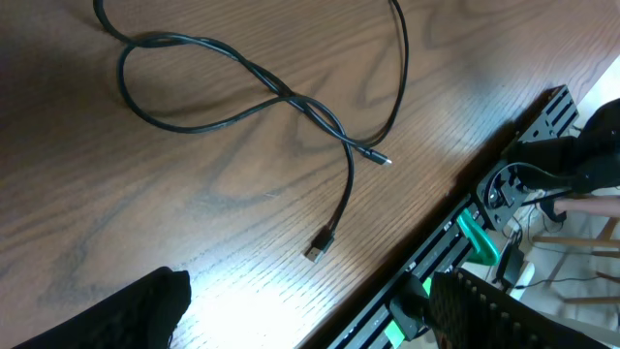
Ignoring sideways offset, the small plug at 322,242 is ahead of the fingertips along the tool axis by 17.6 centimetres.
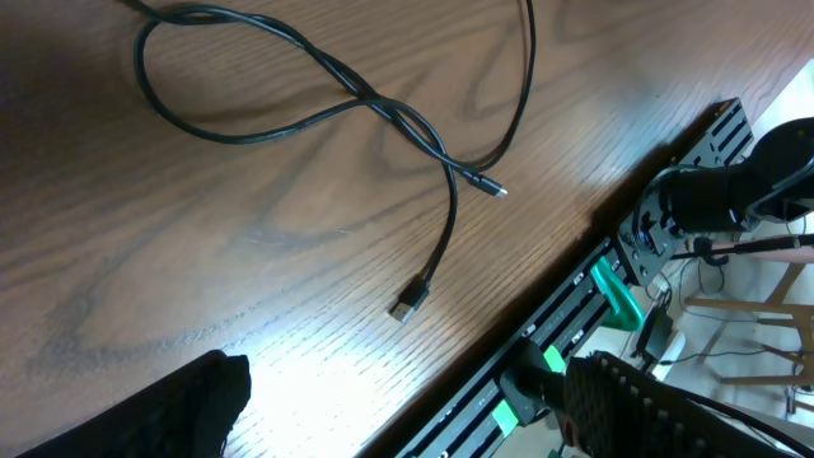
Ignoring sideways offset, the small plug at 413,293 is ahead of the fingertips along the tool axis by 18.2 centimetres.
